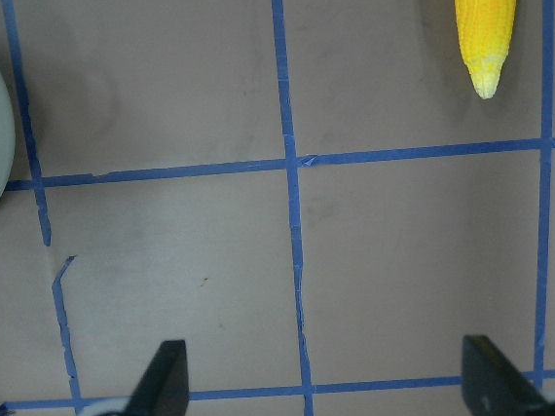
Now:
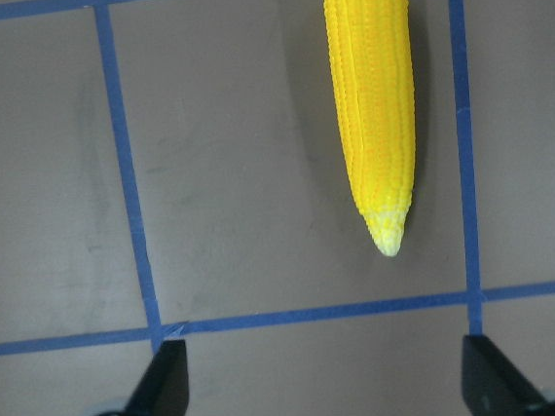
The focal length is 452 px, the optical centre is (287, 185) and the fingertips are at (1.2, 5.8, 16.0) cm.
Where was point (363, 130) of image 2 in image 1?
out of view
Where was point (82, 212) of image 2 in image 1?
[241, 63]
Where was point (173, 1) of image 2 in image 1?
out of view
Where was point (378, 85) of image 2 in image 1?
out of view
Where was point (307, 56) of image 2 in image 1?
out of view
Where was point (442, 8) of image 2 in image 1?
out of view
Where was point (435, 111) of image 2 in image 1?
out of view
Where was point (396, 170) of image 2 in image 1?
[502, 20]
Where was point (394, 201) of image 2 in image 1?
[498, 46]
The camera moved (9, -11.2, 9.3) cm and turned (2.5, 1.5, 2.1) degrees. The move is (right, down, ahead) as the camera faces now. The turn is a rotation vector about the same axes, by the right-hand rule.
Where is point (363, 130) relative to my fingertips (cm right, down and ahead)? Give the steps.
Same point in image 1: out of view, so can't triangulate
Depth by eye ≈ 27.7 cm
Right of the camera = (x - centre x) * depth / focal length = (363 - 287) * 27.7 / 452 = 4.7 cm
Down from the camera = (y - centre y) * depth / focal length = (130 - 185) * 27.7 / 452 = -3.4 cm
Offset = (right, down, depth) - fingertips = (4.7, -3.4, 27.7) - (1.2, 5.8, 16.0) = (3.5, -9.2, 11.7) cm
Between the fingers? no
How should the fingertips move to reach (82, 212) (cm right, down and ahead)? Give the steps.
Same point in image 1: (241, 63)
Lens distortion: small
Without the rotation = (241, 63) rotated by (-2.5, -1.5, -2.1) degrees = (226, 86)
Shift in x = 226 - 82 = 144 px
Pixels from centre = 226 - 287 = -61 px
Depth = (focal length * move right - pixels from centre * move ahead) / shift = (452 * 9 - (-61) * 9.3) / 144 = (4068 - (-567.3)) / 144 = 4635.3 / 144 = 32.2 cm
Right of the camera = (x - centre x) * depth / focal length = (82 - 287) * 32.2 / 452 = -14.6 cm
Down from the camera = (y - centre y) * depth / focal length = (212 - 185) * 32.2 / 452 = 1.9 cm
Offset = (right, down, depth) - fingertips = (-14.6, 1.9, 32.2) - (1.2, 5.8, 16.0) = (-15.8, -3.9, 16.2) cm
Between the fingers? no
